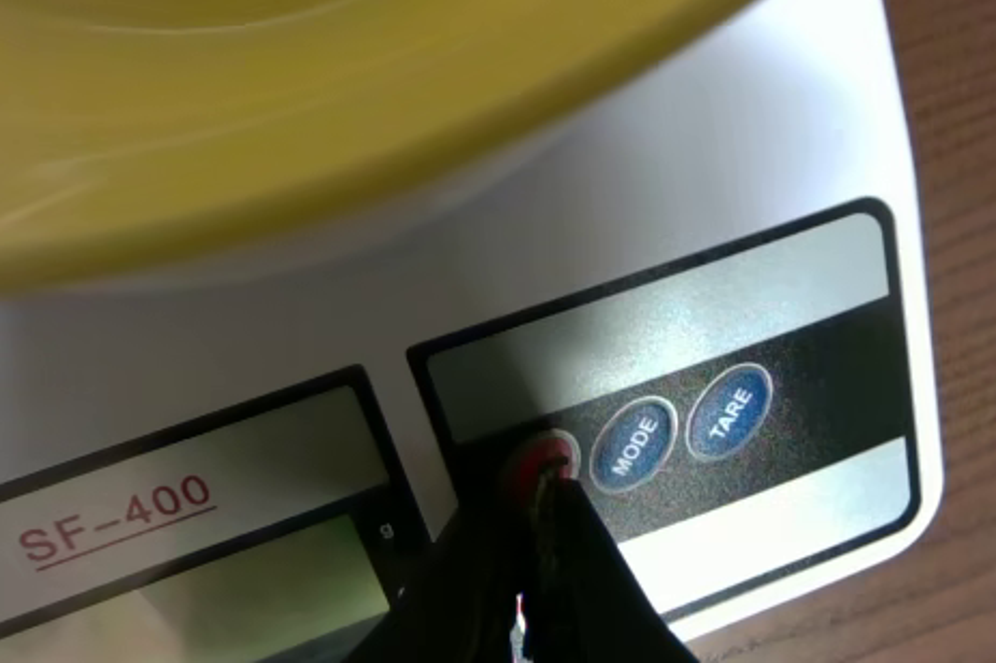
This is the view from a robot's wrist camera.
Which would survive longer if the image were gradually cropped from the right: the red button at pixel (543, 457) or the TARE key at pixel (734, 412)?
Options: the TARE key | the red button
-> the red button
In image pixels, stepping by dx = x of the TARE key at pixel (734, 412) minus x of the red button at pixel (543, 457) moves you which way, left or right?
Options: left | right
-> right
